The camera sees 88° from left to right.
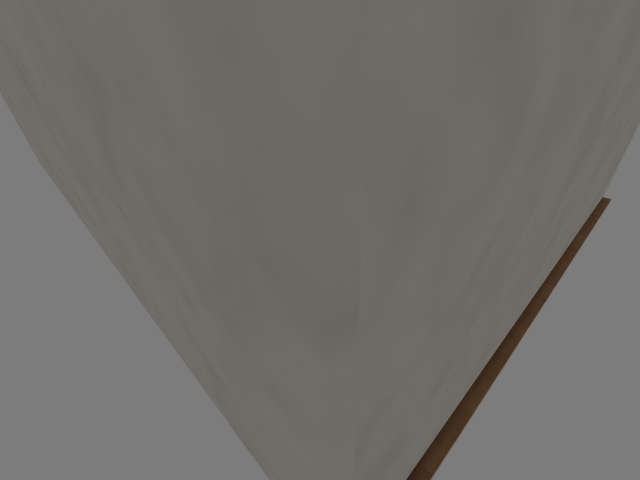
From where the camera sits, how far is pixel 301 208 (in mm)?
307

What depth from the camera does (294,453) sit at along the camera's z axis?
773mm

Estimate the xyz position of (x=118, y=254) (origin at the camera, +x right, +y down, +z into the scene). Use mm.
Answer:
(-1124, 81, 1838)

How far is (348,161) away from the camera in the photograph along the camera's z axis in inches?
11.45

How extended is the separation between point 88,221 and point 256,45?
2.752 meters

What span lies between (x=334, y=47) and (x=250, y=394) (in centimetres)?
83.8

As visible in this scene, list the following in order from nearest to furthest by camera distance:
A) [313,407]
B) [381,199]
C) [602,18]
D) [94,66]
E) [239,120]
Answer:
1. [239,120]
2. [381,199]
3. [313,407]
4. [94,66]
5. [602,18]

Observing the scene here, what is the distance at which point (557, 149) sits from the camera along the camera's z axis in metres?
0.873

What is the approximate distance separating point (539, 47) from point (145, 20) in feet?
1.802

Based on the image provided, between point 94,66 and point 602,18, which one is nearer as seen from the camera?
point 94,66

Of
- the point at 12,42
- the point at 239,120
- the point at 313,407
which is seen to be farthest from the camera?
the point at 12,42

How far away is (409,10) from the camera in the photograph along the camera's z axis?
270mm

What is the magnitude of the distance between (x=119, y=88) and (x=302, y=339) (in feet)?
1.657

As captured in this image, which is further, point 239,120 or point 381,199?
point 381,199

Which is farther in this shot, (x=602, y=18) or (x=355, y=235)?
(x=602, y=18)

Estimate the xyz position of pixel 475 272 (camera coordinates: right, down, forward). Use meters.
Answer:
(0.363, 0.076, 0.769)

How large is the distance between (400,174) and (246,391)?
75.0 cm

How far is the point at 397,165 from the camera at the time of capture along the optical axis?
35.0cm

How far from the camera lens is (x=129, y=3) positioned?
383mm

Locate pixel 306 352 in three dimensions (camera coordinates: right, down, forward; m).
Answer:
(-0.018, 0.154, 0.450)

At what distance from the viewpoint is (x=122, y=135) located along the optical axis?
0.663 m

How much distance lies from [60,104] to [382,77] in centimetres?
121.9

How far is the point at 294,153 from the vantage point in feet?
0.913
